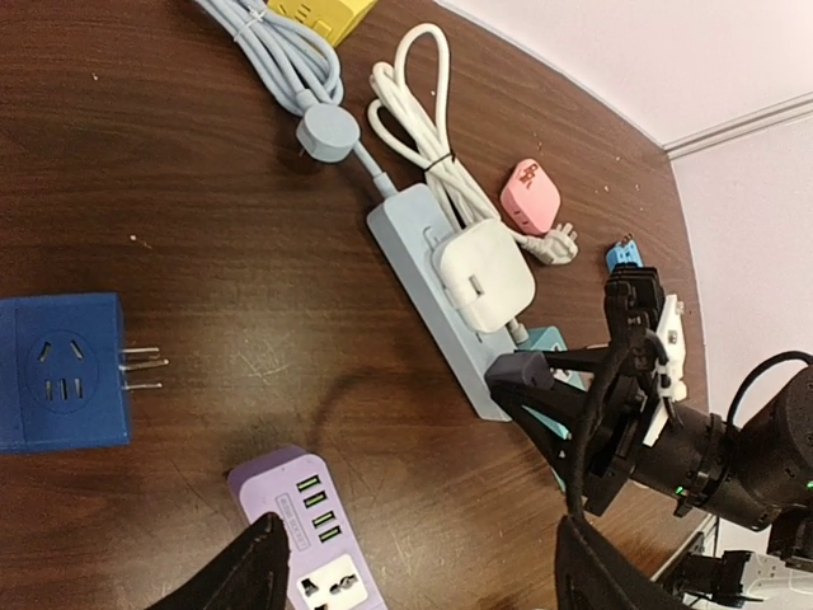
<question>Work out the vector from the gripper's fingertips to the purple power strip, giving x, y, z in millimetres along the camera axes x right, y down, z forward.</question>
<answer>(-65, 29, 102)</answer>
